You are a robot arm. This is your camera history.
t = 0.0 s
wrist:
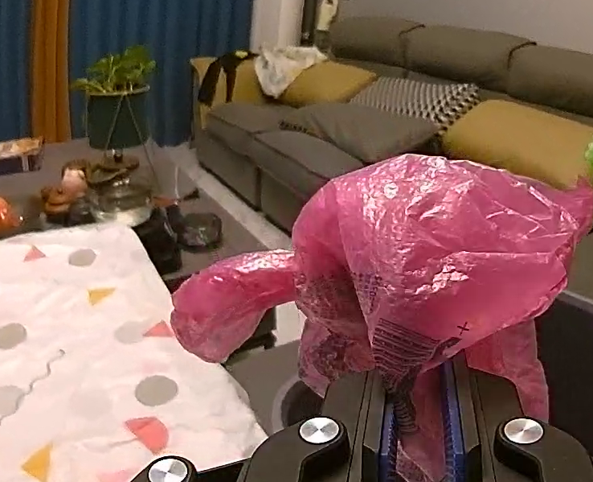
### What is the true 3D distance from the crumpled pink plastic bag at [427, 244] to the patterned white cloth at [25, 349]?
36.3 centimetres

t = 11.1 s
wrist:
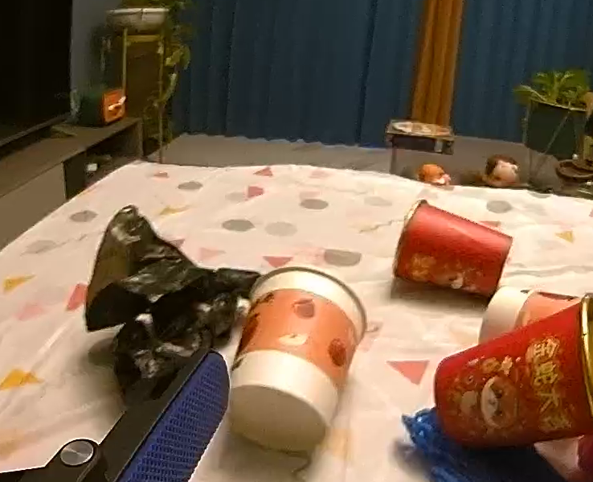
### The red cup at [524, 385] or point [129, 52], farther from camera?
Point [129, 52]

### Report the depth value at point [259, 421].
22.6 centimetres

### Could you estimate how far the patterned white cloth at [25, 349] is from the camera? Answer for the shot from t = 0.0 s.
34.9 centimetres

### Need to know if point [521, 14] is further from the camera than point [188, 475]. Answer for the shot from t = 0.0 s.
Yes

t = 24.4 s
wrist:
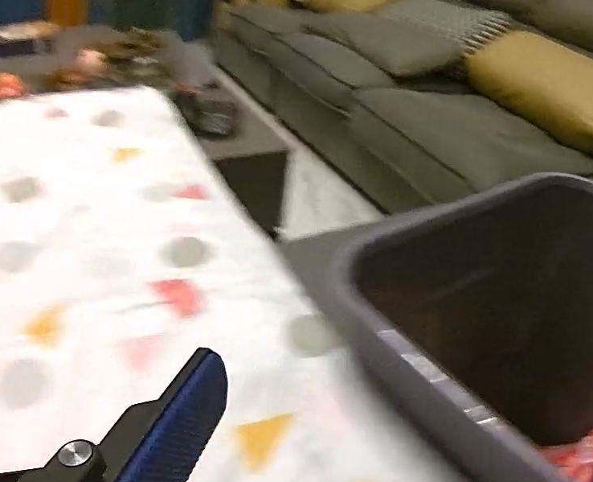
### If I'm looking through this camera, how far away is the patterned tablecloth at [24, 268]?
26.8 centimetres

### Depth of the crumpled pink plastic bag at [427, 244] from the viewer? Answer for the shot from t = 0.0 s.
10.5 centimetres

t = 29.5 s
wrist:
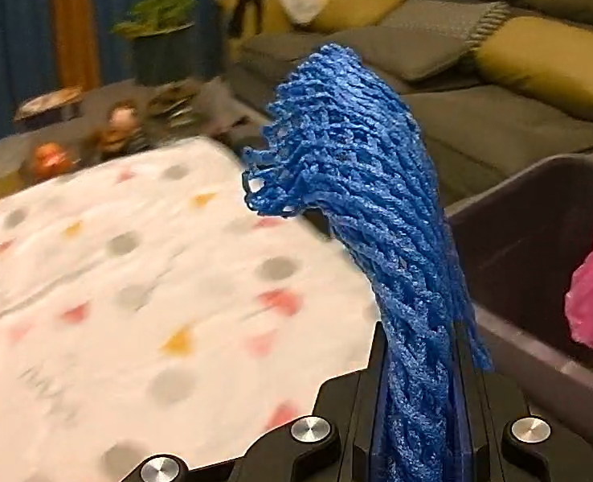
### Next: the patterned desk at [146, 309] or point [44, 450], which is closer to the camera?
Point [44, 450]

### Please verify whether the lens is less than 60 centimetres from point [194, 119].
No

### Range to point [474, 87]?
162.0 centimetres

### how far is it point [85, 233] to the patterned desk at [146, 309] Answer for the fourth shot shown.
14.3 centimetres

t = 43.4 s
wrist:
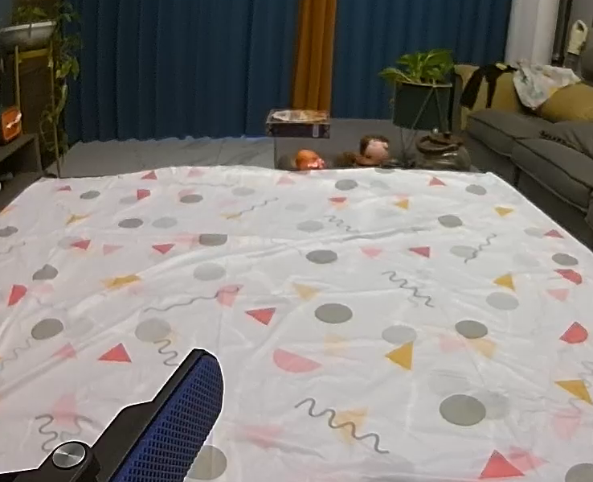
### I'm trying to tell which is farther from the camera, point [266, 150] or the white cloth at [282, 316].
Point [266, 150]

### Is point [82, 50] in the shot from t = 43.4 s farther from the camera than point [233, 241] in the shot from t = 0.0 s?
Yes

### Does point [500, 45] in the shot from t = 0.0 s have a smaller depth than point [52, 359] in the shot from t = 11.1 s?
No

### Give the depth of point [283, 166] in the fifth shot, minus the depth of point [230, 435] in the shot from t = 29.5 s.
112.4 centimetres

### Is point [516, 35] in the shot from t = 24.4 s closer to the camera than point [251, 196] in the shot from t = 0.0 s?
Yes

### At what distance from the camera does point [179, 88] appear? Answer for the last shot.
315.8 centimetres

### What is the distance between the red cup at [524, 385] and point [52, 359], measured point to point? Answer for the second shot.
28.0 centimetres

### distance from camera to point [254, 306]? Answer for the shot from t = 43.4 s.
42.4 centimetres

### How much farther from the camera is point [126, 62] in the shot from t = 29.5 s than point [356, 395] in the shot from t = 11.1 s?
261.2 centimetres

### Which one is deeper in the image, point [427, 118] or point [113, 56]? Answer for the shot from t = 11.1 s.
Point [427, 118]

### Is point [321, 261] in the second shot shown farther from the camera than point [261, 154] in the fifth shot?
No

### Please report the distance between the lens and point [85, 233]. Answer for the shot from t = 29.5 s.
44.7 centimetres

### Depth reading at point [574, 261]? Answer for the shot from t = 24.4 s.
32.5 centimetres

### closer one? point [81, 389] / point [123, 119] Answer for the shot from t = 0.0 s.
Point [81, 389]

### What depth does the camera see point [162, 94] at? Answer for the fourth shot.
94.5 centimetres

